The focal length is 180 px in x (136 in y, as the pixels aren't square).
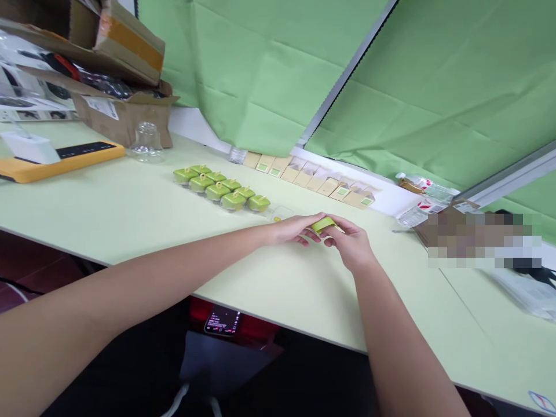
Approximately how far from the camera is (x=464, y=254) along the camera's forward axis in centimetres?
62.7

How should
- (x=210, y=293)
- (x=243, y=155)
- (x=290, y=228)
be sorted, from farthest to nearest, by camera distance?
(x=243, y=155), (x=290, y=228), (x=210, y=293)

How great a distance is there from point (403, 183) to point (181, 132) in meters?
0.857

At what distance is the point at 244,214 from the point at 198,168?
0.192 metres

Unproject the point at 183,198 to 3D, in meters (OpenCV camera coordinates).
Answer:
(-0.211, -0.031, 0.411)

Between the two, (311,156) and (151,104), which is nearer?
(151,104)

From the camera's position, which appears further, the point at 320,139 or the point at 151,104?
the point at 320,139

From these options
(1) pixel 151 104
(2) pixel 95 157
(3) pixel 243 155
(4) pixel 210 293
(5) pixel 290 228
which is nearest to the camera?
(4) pixel 210 293

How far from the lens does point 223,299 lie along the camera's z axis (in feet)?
0.851

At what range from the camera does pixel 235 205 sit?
40.4 centimetres

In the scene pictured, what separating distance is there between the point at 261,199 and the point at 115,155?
370 millimetres

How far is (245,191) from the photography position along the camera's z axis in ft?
1.473

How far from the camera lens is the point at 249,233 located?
30.0 cm

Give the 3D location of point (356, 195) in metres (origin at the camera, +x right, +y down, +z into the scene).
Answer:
(0.295, -0.064, 0.683)

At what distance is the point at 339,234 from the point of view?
0.331 m

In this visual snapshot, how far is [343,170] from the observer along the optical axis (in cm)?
66.6

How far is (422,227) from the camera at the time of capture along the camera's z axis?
0.682 m

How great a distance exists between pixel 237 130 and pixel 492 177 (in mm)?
956

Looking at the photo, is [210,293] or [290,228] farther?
[290,228]

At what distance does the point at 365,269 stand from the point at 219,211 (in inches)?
12.74

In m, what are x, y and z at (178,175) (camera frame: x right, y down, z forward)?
(-0.229, -0.102, 0.422)

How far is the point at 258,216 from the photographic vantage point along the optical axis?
446mm

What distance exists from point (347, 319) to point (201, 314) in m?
0.352
